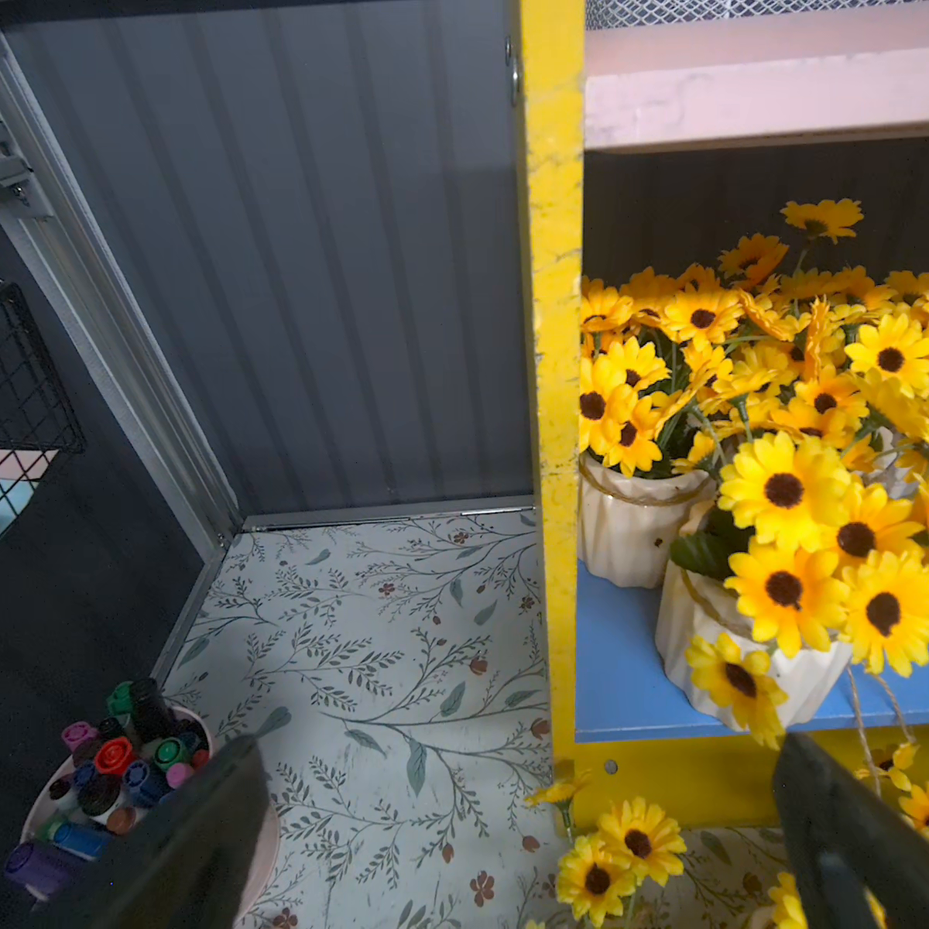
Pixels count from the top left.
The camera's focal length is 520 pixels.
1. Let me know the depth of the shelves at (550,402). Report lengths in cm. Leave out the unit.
15.0
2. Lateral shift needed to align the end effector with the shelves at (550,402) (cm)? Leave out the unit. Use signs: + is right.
+0.9
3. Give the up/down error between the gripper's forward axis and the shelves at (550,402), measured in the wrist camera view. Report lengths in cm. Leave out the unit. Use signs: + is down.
-3.5
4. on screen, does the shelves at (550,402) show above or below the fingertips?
above
